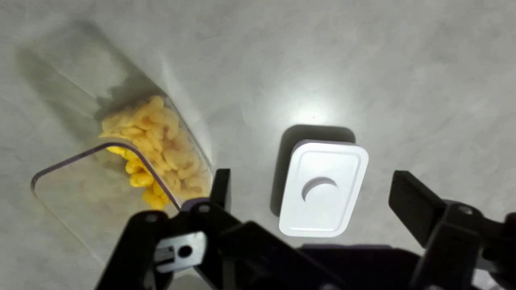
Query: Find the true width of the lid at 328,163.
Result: about 107 millimetres
